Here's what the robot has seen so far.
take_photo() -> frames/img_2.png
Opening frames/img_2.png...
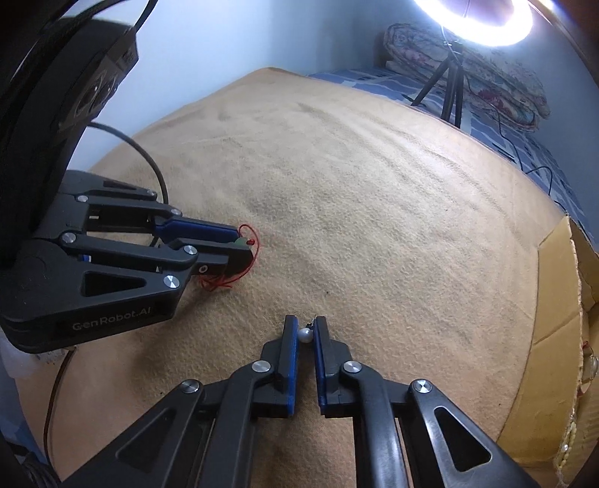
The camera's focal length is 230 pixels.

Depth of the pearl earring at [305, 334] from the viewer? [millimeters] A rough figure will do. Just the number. 118
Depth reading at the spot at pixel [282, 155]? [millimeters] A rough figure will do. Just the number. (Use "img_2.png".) 220
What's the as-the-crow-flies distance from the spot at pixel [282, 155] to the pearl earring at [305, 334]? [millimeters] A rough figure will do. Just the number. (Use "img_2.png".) 181
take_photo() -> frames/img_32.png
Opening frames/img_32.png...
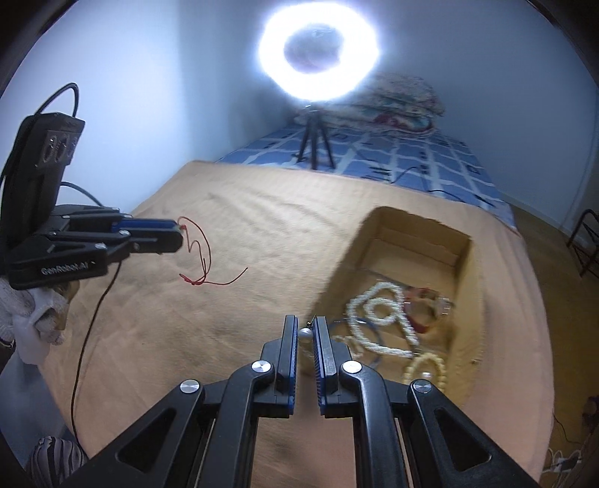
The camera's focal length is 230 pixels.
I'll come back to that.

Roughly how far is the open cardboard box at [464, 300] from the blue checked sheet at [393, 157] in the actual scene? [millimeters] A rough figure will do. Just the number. 638
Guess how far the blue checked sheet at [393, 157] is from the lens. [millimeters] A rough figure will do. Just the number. 712
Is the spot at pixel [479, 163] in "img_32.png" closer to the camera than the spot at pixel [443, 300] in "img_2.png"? No.
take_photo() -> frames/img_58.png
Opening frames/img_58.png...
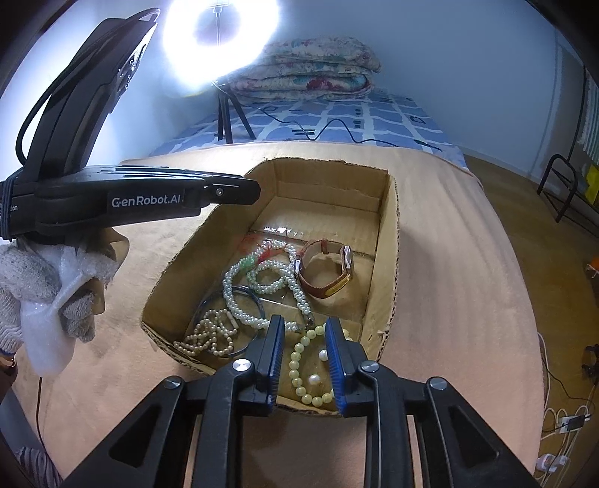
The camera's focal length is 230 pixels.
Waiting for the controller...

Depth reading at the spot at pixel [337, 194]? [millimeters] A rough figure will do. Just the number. 297
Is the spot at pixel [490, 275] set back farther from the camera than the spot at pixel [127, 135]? No.
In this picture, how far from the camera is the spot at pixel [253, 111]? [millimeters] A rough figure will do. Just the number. 781
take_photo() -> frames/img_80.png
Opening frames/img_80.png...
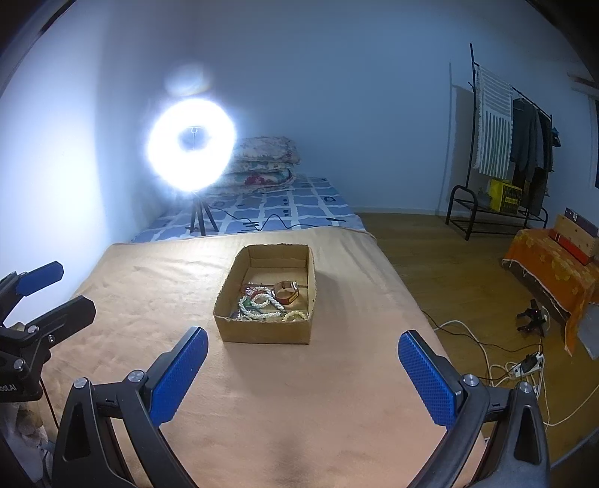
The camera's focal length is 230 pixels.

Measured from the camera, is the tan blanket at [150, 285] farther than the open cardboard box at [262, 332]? Yes.
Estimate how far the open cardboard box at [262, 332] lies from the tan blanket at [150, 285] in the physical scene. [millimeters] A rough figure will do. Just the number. 384
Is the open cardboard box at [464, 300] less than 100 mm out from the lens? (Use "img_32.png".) No.
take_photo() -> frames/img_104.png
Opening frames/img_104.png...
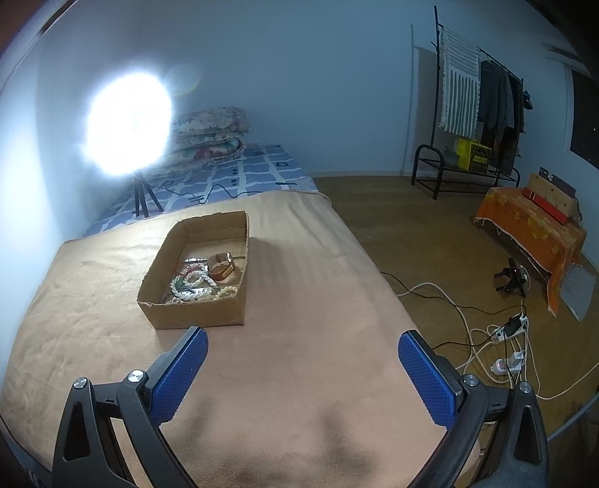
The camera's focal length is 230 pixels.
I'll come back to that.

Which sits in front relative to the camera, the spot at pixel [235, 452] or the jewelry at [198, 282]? spot at pixel [235, 452]
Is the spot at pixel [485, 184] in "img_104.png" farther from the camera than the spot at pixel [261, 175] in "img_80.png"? Yes.
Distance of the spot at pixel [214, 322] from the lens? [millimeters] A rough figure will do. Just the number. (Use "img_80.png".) 432
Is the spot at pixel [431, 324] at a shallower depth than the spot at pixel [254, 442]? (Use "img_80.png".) No.
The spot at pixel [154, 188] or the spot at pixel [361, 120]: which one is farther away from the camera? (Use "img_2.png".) spot at pixel [361, 120]
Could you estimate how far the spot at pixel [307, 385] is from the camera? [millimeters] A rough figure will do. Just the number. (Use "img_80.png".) 319
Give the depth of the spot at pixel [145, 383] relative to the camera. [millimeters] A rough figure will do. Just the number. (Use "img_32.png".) 211
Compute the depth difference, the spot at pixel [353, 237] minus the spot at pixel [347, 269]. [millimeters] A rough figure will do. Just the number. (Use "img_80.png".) 163
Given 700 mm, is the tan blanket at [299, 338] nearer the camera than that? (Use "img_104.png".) Yes.
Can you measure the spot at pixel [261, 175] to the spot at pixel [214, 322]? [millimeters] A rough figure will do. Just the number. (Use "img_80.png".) 1039
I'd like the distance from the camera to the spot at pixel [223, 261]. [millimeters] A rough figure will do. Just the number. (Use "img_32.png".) 355
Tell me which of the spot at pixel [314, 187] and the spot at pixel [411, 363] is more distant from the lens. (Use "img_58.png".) spot at pixel [314, 187]
